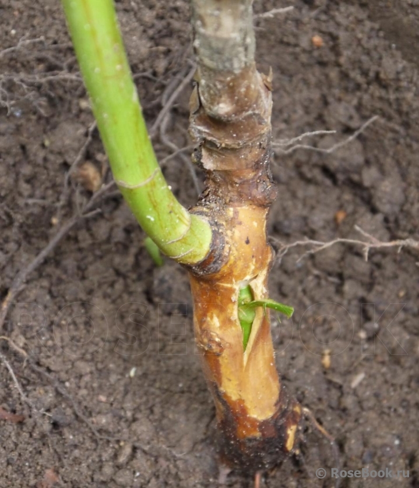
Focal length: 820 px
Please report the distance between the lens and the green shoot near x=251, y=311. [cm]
17.7

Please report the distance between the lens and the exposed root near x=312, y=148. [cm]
21.1

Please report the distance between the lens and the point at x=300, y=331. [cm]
21.9

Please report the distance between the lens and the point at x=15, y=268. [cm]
20.7

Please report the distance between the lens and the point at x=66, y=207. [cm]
21.5

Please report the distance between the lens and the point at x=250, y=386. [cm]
18.1

